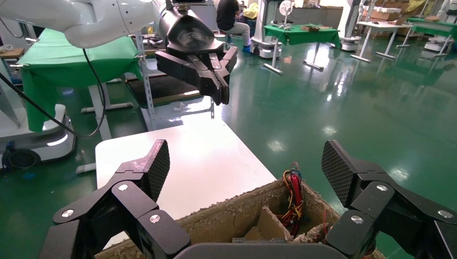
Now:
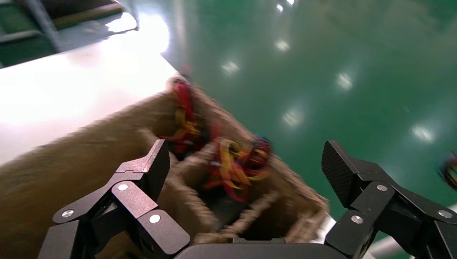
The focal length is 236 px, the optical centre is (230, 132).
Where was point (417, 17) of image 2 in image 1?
out of view
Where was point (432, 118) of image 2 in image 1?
out of view
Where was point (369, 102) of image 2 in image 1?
hidden
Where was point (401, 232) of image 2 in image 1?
on the gripper
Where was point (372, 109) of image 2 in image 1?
hidden
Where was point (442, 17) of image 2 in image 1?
out of view
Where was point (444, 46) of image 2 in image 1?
out of view
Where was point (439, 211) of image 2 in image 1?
on the gripper
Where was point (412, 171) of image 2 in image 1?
out of view
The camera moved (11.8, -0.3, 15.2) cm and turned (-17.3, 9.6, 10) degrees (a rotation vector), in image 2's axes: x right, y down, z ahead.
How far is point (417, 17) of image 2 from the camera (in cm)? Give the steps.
Match in image 1: out of view, so can't triangulate
Depth ≈ 256.8 cm
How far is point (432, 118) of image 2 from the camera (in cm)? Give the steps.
Match in image 1: out of view, so can't triangulate
Depth ≈ 163.8 cm
